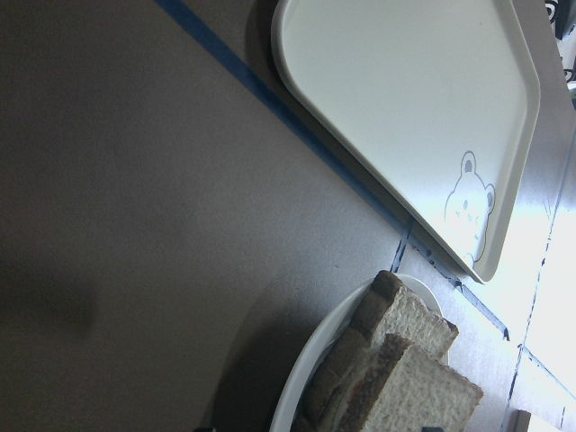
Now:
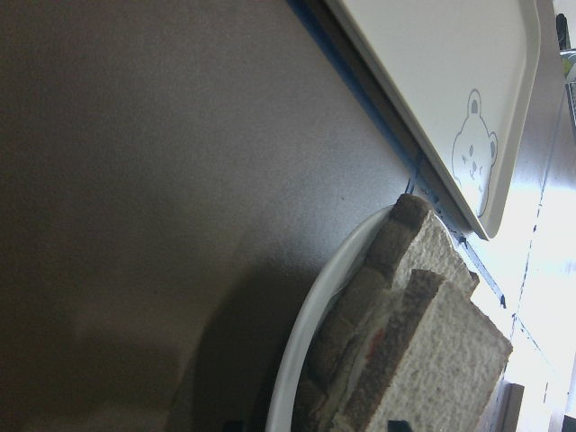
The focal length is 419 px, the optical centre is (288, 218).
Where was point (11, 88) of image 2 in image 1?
[94, 233]
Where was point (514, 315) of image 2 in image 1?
[520, 345]
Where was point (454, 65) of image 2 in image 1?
[445, 135]
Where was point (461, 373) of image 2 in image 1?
[430, 415]
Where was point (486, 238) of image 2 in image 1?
[481, 282]
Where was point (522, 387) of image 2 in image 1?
[529, 414]
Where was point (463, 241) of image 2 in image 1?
[459, 285]
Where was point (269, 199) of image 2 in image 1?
[273, 276]
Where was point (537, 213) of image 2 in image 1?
[546, 247]
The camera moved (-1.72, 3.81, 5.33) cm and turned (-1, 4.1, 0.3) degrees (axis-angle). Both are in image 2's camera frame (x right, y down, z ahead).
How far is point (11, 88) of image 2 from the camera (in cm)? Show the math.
In image 1: (94, 233)
Lens distortion: small
Without the rotation = (94, 233) rotated by (1, -4.1, -0.3) degrees = (56, 227)
Shift in y = 227 − 88 = 139 px
Pixels from centre = 227 − 218 = 9 px
Depth = (focal length × move down − pixels from centre × move ahead) ÷ shift = (419 × 3.81 − 9 × 5.33) ÷ 139 = (1596.39 − 47.97) ÷ 139 = 1548.42 ÷ 139 = 11.1 cm
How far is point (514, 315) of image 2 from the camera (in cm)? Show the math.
In image 1: (520, 345)
Lens distortion: small
Without the rotation = (520, 345) rotated by (1, -4.1, -0.3) degrees = (482, 332)
Shift in x = 482 − 514 = -32 px
Pixels from centre = 482 − 288 = 194 px
Depth = (focal length × move right − pixels from centre × move ahead) ÷ shift = (419 × (-1.72) − 194 × 5.33) ÷ (-32) = (-720.68 − 1034.02) ÷ (-32) = -1754.7 ÷ (-32) = 54.8 cm
